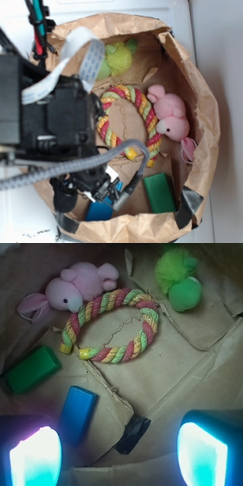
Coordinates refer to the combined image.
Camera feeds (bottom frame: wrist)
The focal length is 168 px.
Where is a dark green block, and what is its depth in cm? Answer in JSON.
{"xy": [32, 369], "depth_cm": 21.3}
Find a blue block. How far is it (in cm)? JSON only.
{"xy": [77, 412], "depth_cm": 20.8}
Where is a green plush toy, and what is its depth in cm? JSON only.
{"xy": [179, 279], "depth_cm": 18.2}
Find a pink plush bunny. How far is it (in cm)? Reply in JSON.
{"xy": [77, 288], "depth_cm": 19.4}
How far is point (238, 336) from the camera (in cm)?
18.9
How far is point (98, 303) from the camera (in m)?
0.212
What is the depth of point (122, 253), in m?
0.213
